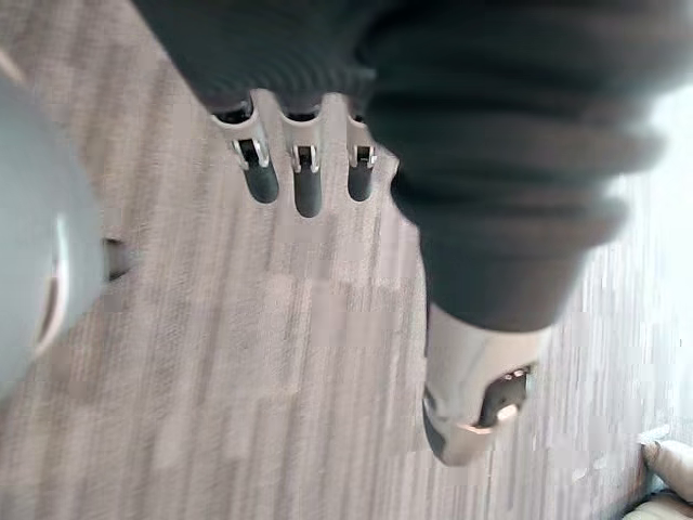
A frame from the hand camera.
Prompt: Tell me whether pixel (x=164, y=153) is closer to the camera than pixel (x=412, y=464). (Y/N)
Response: Y

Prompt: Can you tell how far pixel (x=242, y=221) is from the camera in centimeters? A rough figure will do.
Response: around 62 cm

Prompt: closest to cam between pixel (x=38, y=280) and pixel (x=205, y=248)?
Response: pixel (x=38, y=280)

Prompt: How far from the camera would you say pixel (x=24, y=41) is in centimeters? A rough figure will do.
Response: around 46 cm

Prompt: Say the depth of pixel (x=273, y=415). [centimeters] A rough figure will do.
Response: around 66 cm

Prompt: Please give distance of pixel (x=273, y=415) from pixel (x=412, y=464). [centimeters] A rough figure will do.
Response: around 43 cm

